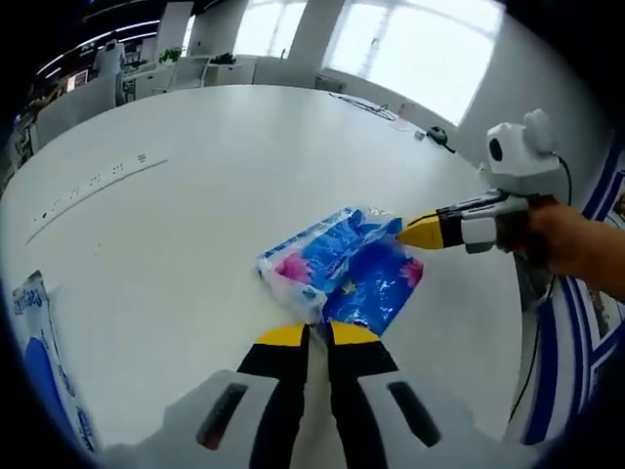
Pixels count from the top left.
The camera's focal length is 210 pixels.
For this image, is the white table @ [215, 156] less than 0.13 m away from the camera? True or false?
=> false
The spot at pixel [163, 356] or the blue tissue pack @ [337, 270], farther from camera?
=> the blue tissue pack @ [337, 270]
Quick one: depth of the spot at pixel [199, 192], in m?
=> about 0.192 m
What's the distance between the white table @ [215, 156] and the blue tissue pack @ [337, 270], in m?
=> about 0.225 m
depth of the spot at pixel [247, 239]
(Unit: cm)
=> about 17.1 cm
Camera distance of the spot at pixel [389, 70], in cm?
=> about 155.9 cm
